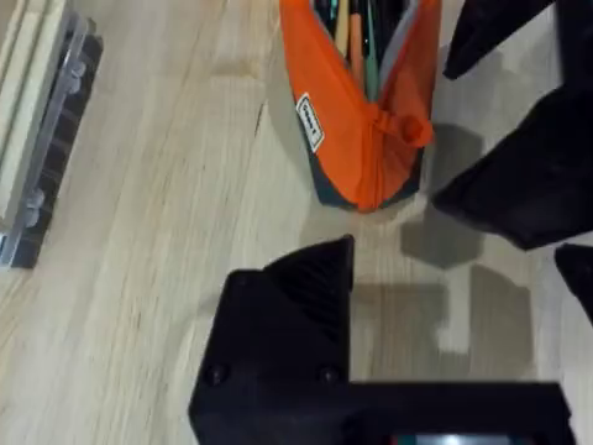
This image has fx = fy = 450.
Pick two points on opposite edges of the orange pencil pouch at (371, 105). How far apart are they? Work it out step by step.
Physical size ≈ 9.5 cm
Endpoints: (295, 105), (430, 105)
Size in pixels = 430 − 295 = 135 px
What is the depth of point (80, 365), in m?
0.312
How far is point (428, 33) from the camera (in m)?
0.295
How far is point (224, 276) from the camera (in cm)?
32.9
